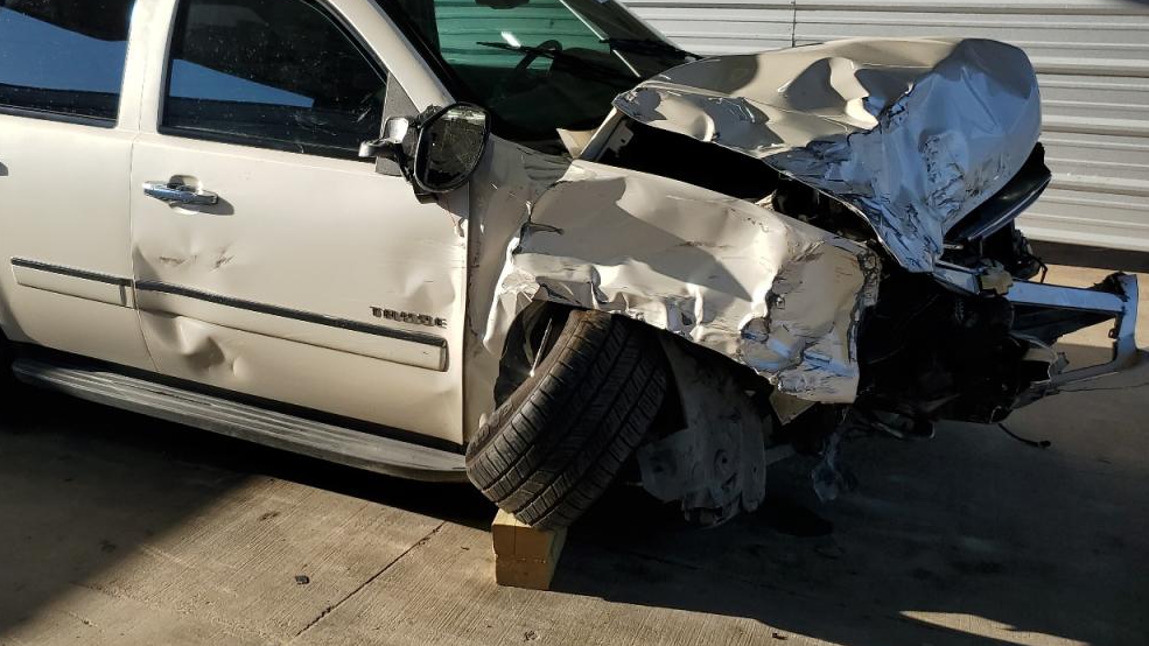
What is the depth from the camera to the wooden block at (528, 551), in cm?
342.8
